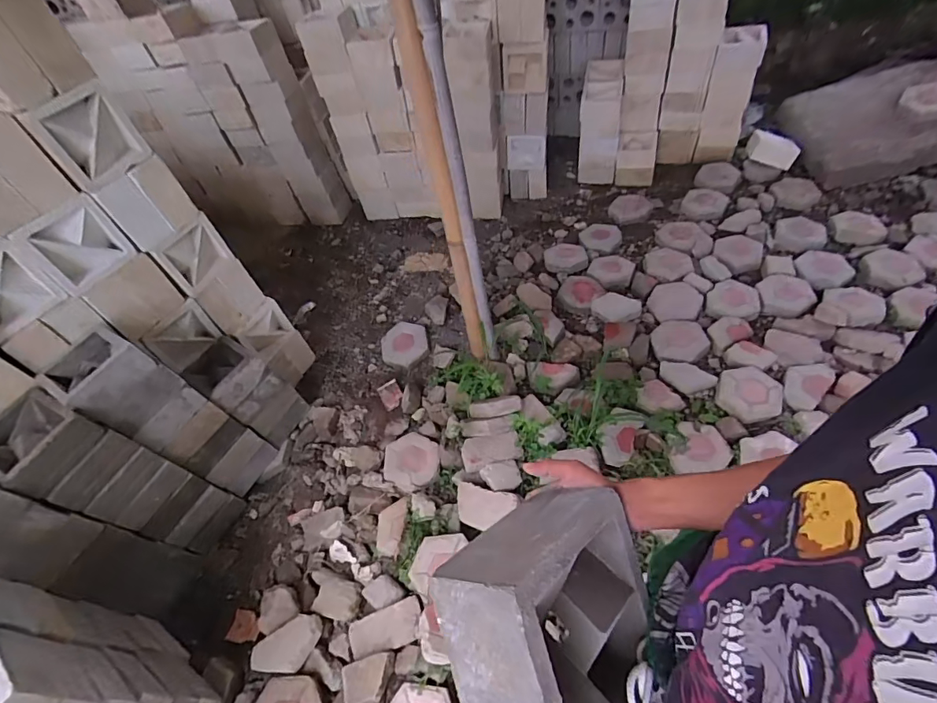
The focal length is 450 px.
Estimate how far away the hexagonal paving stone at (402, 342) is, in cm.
193.0
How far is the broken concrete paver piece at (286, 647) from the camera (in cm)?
127.4
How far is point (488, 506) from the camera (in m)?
1.446
